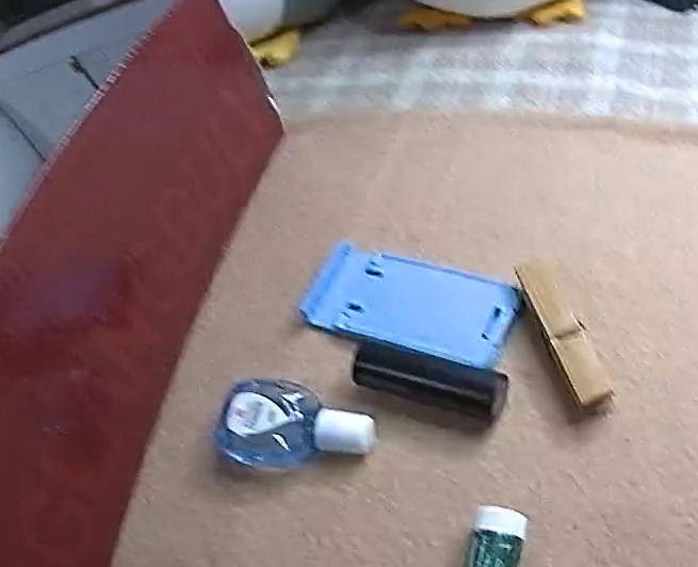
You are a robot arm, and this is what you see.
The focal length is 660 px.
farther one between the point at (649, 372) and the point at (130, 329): The point at (130, 329).
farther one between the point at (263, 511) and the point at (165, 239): The point at (165, 239).
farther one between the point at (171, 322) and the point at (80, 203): The point at (171, 322).
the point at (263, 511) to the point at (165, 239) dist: 11.4 centimeters.
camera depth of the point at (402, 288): 24.8 centimeters.
